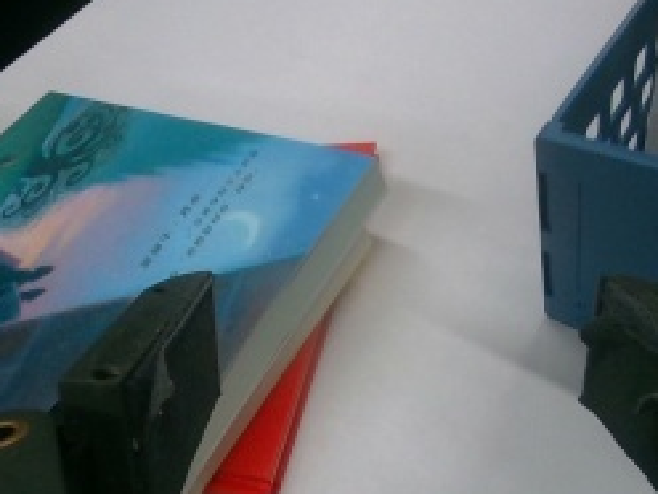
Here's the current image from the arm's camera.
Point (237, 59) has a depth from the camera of 39.7 centimetres.
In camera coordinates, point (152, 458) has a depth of 7.2 centimetres.
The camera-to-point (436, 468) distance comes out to 19.2 centimetres.
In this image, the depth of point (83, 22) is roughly 52.1 centimetres.
